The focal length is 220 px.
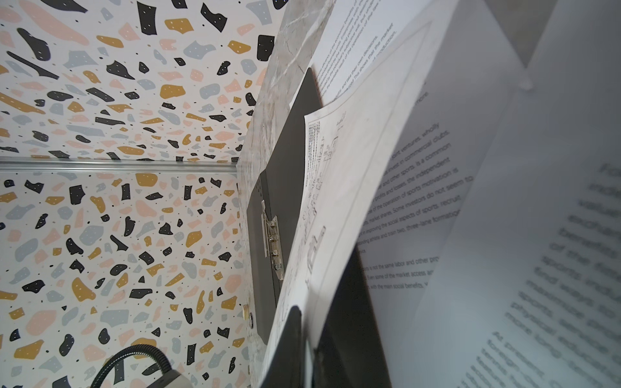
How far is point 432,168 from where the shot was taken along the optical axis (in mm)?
120

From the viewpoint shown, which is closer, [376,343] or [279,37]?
[376,343]

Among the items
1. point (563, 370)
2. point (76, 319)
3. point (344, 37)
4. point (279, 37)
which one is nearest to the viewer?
point (563, 370)

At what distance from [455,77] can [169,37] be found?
0.47 meters

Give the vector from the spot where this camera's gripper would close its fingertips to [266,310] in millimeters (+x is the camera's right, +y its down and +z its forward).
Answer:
(-81, 177, 352)

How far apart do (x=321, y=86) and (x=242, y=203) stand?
1.912ft

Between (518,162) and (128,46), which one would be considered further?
(128,46)

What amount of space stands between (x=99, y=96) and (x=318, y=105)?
0.54 meters

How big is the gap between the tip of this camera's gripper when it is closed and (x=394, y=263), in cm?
8.0

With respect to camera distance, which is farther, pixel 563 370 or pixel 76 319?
pixel 76 319

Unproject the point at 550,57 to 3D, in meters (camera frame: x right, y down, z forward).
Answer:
(0.089, -0.046, 0.079)

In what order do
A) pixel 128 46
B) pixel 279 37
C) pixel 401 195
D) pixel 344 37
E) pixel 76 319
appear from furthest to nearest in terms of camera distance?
pixel 76 319 → pixel 128 46 → pixel 279 37 → pixel 344 37 → pixel 401 195

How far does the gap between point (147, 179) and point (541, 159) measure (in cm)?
95.2

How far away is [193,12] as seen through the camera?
0.35 metres

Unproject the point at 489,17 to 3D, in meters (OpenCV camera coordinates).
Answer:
(0.081, -0.072, 0.095)

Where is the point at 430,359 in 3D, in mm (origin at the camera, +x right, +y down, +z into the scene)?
(71, 89, 124)

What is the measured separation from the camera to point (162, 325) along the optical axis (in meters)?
0.69

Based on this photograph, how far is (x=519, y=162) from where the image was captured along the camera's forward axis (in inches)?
3.43

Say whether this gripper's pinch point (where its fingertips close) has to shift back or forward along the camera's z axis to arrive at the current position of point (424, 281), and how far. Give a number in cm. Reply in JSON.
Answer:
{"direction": "forward", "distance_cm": 3.2}

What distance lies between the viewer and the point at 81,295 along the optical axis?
63.9cm

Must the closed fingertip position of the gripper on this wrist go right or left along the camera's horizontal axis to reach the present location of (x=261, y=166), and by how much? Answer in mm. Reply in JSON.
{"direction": "left", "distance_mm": 96}

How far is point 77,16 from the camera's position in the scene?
1.091 feet

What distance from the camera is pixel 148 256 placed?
2.365 feet

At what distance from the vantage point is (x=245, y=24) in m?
0.38

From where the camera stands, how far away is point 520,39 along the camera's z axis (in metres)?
0.09

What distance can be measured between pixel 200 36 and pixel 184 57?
60mm

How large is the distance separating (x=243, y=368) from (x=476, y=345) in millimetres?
853
